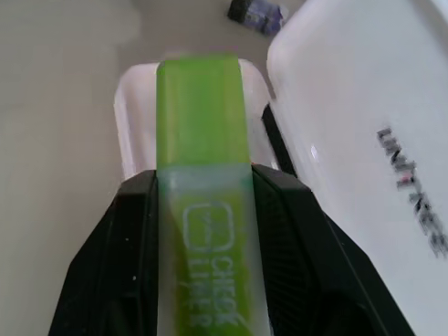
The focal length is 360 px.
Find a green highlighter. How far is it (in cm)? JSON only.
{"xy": [213, 320], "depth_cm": 7.4}
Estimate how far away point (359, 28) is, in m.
0.178
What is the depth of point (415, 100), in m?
0.153
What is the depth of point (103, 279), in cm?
6.0
